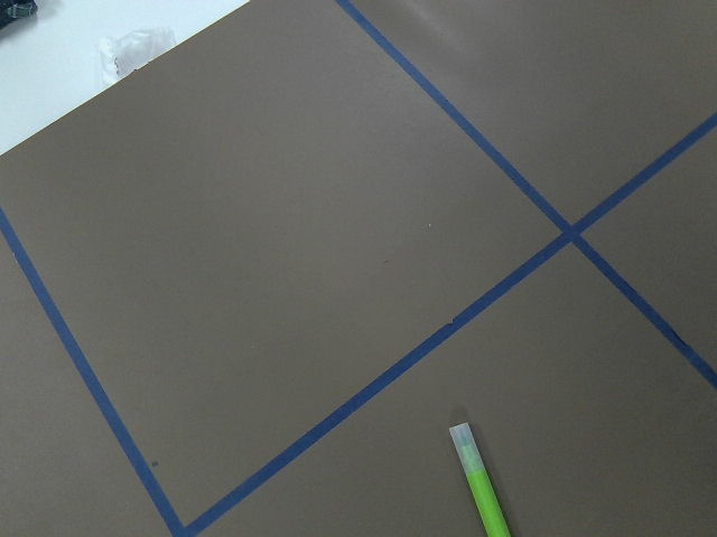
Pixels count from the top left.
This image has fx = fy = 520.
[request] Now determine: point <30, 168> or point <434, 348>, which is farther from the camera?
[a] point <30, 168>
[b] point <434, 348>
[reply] [a]
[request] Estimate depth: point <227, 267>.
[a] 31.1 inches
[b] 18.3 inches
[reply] [b]
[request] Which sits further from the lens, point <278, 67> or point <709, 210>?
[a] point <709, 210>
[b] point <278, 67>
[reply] [b]
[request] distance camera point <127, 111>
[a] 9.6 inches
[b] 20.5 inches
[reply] [b]
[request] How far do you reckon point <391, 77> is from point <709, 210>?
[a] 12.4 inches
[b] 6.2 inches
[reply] [a]
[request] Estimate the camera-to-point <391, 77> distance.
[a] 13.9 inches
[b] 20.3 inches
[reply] [b]
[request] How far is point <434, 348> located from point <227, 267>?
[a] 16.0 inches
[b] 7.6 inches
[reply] [b]
